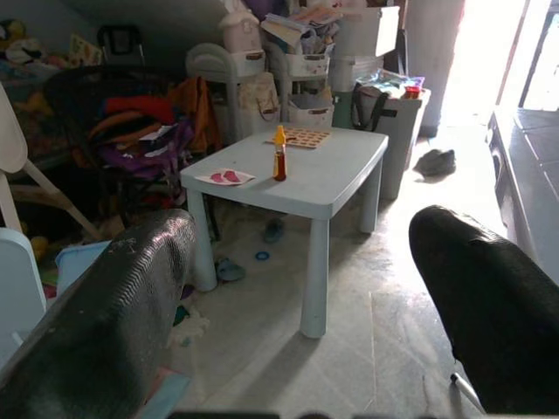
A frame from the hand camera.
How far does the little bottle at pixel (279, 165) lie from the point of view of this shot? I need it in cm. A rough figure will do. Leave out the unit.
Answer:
101
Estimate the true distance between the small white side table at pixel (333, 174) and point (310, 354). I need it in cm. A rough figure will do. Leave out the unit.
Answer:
54
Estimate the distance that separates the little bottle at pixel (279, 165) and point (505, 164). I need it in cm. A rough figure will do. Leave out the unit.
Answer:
63
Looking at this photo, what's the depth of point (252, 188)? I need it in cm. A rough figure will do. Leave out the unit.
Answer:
98
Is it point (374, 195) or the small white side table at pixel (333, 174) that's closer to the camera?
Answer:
small white side table at pixel (333, 174)
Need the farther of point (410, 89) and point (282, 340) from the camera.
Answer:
point (410, 89)
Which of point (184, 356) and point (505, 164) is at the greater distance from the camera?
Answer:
point (184, 356)
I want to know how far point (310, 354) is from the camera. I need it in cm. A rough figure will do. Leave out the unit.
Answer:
104
